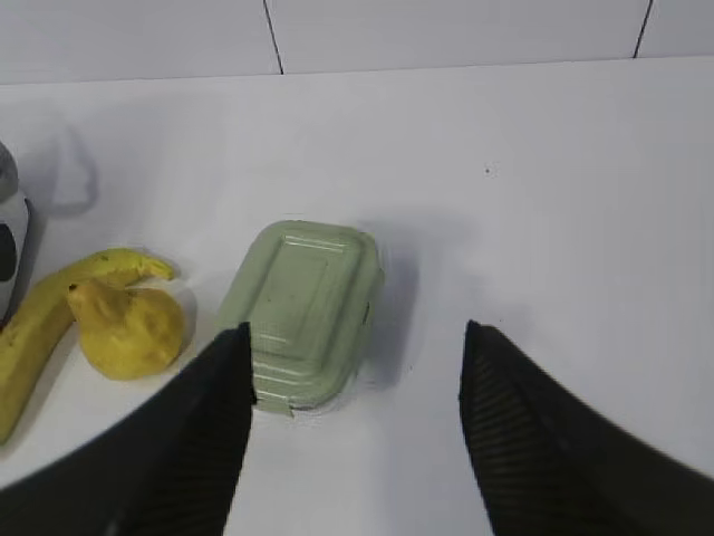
If I'm looking through this camera, how far away is the lunch box at (304, 307) in cm? about 37.9 cm
If I'm looking through this camera, how far away is the spot at pixel (183, 180) in cm? about 55.9 cm
If I'm looking through this camera, how far away is the spot at pixel (560, 240) in cm? about 46.3 cm
If I'm looking through this camera, how far away is the spot at pixel (484, 396) in cm? about 10.2 cm
If I'm looking through this camera, how far away is the spot at pixel (489, 255) in cm? about 46.2 cm
If I'm looking through this camera, how far away is the spot at pixel (409, 513) in cm? about 34.7 cm
